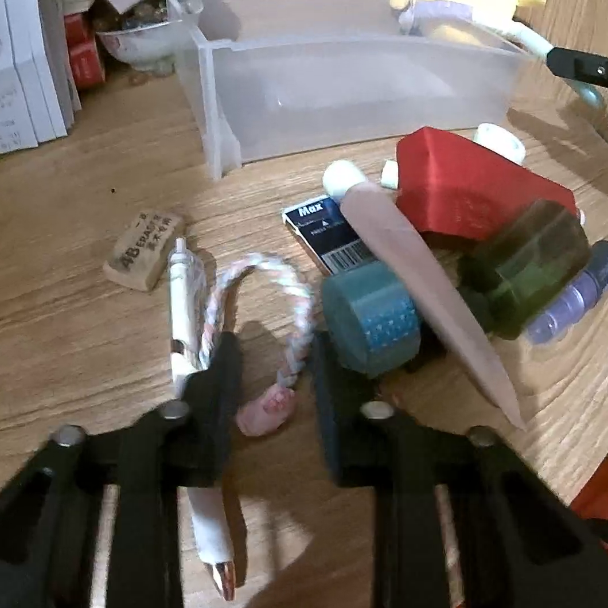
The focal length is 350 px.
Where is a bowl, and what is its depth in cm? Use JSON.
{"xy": [140, 38], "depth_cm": 24.2}
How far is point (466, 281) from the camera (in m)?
0.127
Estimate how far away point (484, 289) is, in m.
0.118
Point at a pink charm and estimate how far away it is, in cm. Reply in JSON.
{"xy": [265, 413], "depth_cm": 11.0}
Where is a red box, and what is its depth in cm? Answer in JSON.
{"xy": [472, 182], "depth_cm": 14.8}
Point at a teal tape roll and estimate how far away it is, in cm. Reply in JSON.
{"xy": [371, 314], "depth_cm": 10.0}
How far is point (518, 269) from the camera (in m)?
0.112
